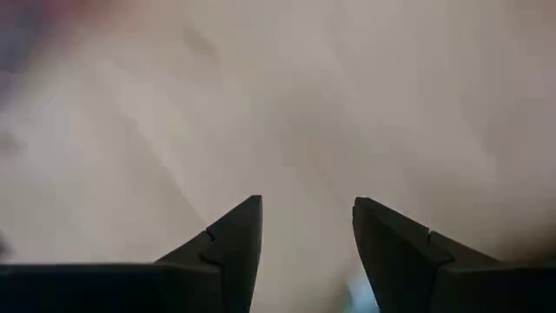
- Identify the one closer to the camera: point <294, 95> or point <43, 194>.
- point <294, 95>
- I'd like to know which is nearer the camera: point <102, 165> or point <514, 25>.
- point <514, 25>
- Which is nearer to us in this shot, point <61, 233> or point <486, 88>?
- point <486, 88>
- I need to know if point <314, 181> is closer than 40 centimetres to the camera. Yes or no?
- yes
